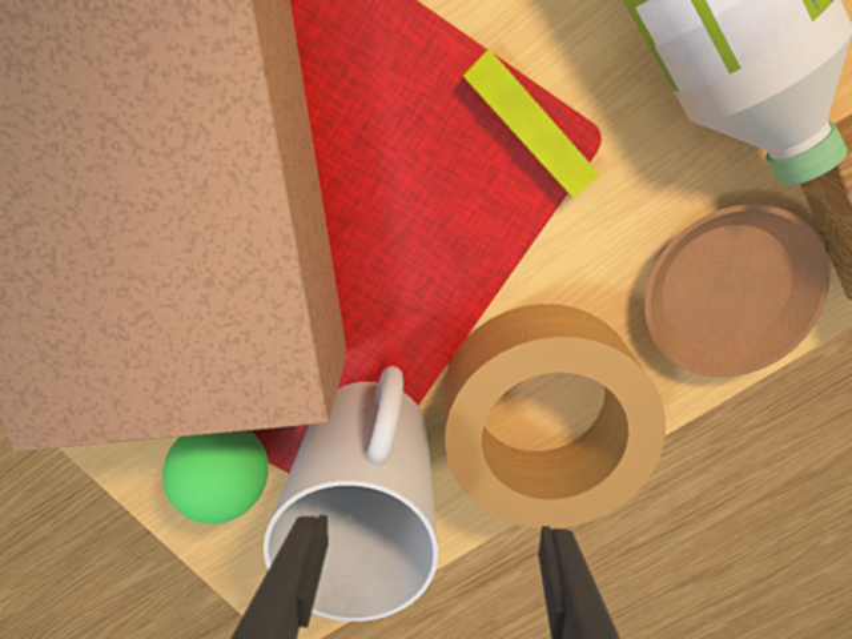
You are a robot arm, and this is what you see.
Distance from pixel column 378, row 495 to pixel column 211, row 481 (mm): 99
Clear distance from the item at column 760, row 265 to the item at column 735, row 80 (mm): 18
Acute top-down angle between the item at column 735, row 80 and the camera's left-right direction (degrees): 54
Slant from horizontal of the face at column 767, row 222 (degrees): 47
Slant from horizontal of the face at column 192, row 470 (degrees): 36
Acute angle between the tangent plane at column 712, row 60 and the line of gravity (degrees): 46
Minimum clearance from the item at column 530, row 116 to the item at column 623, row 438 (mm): 61
